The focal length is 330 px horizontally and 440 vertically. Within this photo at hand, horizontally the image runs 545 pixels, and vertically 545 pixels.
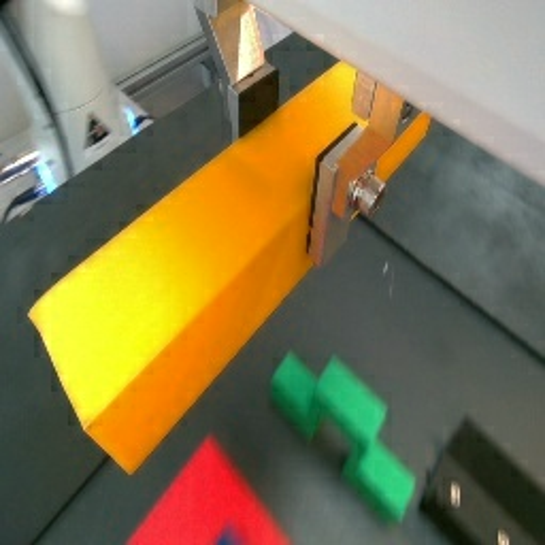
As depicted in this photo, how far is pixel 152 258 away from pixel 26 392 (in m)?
0.297

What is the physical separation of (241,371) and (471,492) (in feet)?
0.897

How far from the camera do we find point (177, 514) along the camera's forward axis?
0.299 meters

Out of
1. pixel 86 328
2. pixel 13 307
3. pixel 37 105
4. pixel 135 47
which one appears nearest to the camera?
pixel 86 328

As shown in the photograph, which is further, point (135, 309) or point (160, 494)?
point (160, 494)

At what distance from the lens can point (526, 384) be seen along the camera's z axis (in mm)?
420

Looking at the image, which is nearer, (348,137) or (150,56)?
(348,137)

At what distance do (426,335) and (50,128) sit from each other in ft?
1.784

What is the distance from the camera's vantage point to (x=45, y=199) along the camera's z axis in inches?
12.84

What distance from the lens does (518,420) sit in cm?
39.7

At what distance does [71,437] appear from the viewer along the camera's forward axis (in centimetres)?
34.3

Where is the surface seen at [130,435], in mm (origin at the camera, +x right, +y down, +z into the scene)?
(-43, 38, 106)

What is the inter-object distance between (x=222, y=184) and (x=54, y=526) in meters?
0.362

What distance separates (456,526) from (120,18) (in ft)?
2.931

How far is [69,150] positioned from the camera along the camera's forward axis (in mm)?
453

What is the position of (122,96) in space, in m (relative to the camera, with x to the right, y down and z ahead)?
(-0.294, -0.273, 0.677)

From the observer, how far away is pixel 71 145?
0.451m

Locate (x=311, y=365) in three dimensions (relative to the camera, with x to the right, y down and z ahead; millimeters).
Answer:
(59, 87, 428)

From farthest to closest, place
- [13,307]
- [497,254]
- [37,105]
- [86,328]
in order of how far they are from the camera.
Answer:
1. [497,254]
2. [37,105]
3. [13,307]
4. [86,328]

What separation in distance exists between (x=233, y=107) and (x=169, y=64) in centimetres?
78.8

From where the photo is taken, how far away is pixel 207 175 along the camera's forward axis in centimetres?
13.6

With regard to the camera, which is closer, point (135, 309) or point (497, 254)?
point (135, 309)

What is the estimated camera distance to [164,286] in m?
0.110
